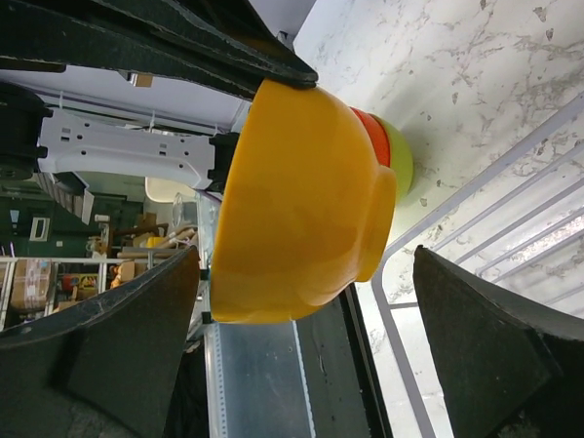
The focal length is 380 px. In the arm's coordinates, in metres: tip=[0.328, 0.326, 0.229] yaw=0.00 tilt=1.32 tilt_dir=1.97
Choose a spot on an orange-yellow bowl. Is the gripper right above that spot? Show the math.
Orange-yellow bowl: at (308, 204)
Going straight down, the gripper lands at: (567, 272)
Offset right in the image ≈ 0.024 m (measured in the arm's xy plane; from this camera angle, the point appears left of the landing spot)
Offset up in the image ≈ 0.015 m
Image right, in the arm's axes = (cos(yaw), sin(yaw)) = (cos(0.00), sin(0.00)) = (1.000, 0.000)
Image up, in the arm's axes = (-sin(yaw), cos(yaw)) = (0.000, 1.000)
Move = offset right · image right + offset up · image up = 0.024 · (1.000, 0.000) + 0.015 · (0.000, 1.000) = (0.024, 0.015) m
New position = tip + move = (0.328, 0.326) + (0.024, 0.015) = (0.352, 0.341) m
Length of the move = √(0.024² + 0.015²) = 0.028 m
Lined up (within 0.02 m)? 0.028 ≥ 0.02, so no
